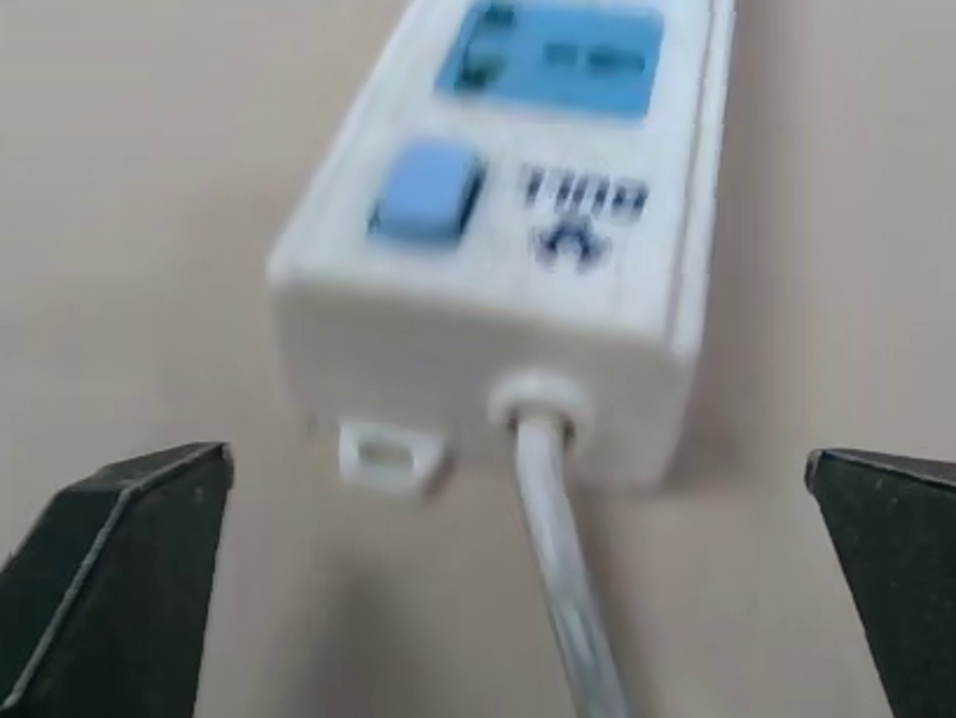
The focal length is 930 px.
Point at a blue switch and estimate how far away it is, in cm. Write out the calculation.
Location: (421, 195)
Edge pixels: (387, 178), (470, 209)
Size in the image = √((470 − 387)² + (209 − 178)²) = 89 px
Actual size ≈ 1.2 cm
Depth = focal length × actual size / size in the image = 930 × 1.2 / 89 = 12.5 cm
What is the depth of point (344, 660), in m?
0.13
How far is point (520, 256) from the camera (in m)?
0.12
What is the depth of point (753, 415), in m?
0.16
